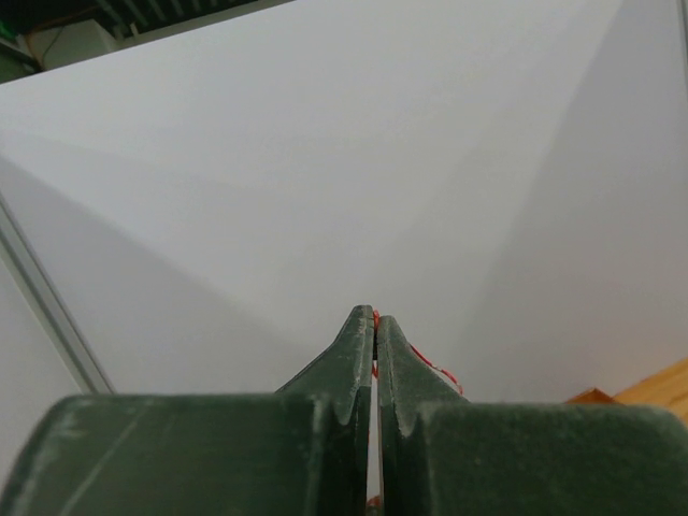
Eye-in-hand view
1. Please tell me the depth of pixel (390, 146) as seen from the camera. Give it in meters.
0.764
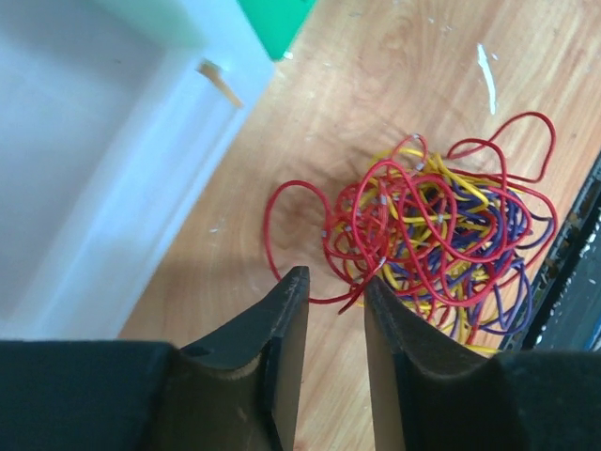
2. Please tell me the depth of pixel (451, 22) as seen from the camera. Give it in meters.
0.172
